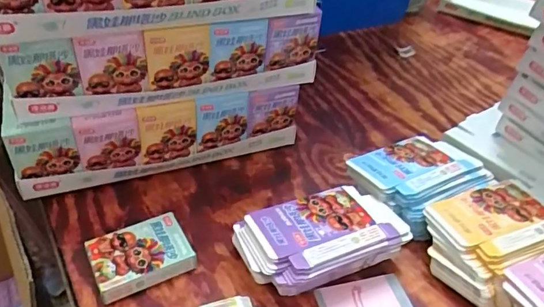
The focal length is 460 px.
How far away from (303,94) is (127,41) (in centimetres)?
33.6

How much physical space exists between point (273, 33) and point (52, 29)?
0.221 metres

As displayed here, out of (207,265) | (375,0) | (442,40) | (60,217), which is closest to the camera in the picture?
(207,265)

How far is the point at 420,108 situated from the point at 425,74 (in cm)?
12.8

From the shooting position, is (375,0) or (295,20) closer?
(295,20)

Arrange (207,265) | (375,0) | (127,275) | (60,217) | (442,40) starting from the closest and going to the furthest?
(127,275), (207,265), (60,217), (375,0), (442,40)

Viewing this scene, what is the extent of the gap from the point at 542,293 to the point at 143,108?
42.8 centimetres

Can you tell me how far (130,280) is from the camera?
1.421ft

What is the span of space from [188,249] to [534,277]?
1.070ft

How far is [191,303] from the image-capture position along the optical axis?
0.442 metres

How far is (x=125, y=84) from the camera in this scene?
1.596ft

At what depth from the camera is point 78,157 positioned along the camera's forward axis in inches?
20.01

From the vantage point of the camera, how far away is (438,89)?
2.553 ft

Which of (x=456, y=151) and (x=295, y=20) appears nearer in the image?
(x=295, y=20)

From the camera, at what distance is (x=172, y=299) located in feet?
1.458

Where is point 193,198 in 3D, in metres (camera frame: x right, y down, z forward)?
(-0.092, 0.053, 0.546)

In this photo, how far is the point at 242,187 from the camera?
55.9 centimetres

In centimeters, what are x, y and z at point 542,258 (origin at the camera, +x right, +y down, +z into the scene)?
(26.0, 10.1, 44.7)

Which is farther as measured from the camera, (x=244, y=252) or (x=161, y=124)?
(x=161, y=124)

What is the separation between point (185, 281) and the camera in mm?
458

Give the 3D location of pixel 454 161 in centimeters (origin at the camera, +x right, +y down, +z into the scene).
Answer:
(21.5, 0.9, 54.8)

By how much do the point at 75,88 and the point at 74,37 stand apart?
5.7 centimetres

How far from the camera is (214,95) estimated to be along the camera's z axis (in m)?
0.531
